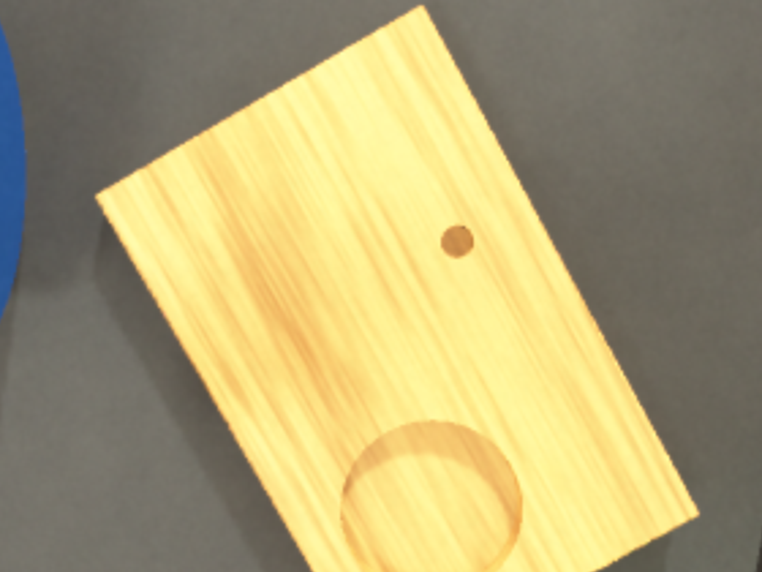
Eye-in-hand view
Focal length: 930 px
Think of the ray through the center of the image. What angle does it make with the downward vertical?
About 5 deg.
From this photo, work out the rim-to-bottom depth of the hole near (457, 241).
About 0.003 m.
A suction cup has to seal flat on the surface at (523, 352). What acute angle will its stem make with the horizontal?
About 90 deg.
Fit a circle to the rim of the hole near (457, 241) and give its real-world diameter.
About 0.005 m.
